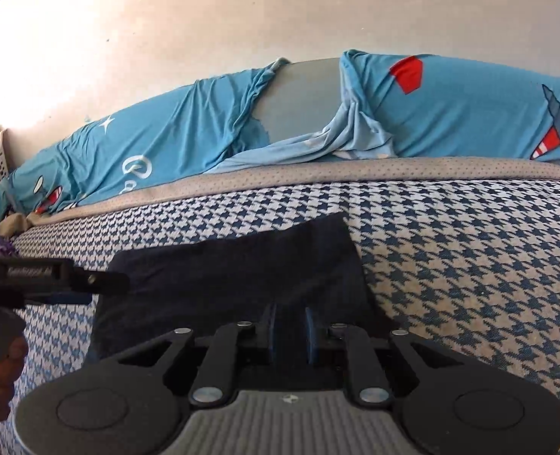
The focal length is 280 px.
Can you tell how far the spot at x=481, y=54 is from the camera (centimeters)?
~34.2 cm.

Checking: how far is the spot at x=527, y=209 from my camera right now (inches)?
~9.7 in.

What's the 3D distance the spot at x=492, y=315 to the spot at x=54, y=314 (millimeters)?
~495 mm.

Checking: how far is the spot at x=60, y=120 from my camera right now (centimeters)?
~56.1 cm.

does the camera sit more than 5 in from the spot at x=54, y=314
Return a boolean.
True

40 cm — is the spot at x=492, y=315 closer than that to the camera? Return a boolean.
True

